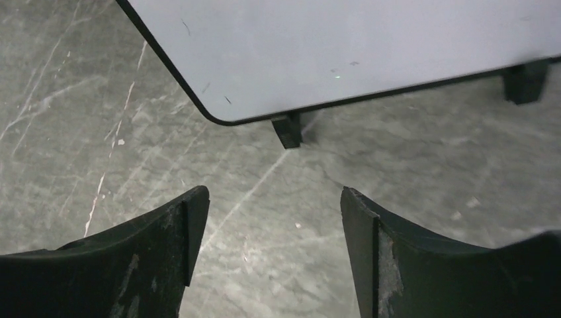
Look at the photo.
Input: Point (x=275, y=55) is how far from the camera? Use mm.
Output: Roughly 180 mm from the viewpoint.
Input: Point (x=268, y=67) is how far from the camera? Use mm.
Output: Roughly 187 mm from the viewpoint.
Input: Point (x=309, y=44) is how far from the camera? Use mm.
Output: Roughly 172 mm from the viewpoint.
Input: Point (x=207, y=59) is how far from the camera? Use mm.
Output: Roughly 185 mm from the viewpoint.
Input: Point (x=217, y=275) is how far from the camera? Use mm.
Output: Roughly 256 mm from the viewpoint.
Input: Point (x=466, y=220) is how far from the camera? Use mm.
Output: Roughly 202 mm from the viewpoint.
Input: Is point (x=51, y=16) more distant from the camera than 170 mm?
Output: Yes.
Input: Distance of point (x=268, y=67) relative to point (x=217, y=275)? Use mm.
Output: Close to 185 mm.
